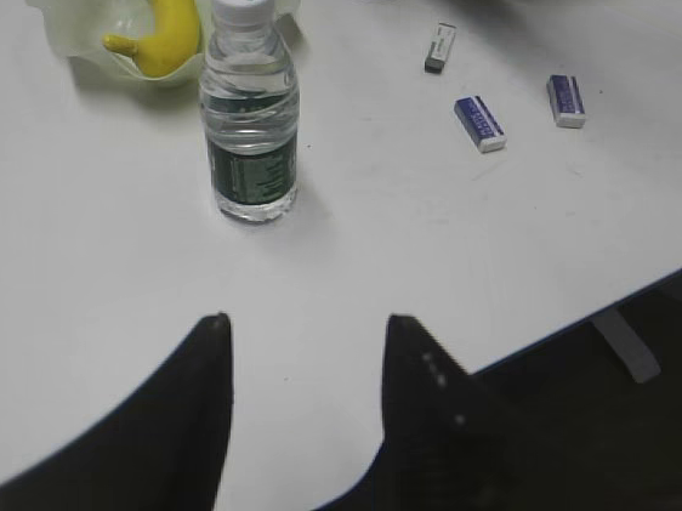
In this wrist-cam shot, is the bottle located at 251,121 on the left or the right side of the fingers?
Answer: Left, judging by the image.
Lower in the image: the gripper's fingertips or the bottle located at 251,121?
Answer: In the image, the gripper's fingertips appear lower than the bottle located at 251,121.
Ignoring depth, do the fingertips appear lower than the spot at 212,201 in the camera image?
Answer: Yes.
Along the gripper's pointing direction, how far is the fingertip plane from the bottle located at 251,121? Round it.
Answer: 22 cm more.
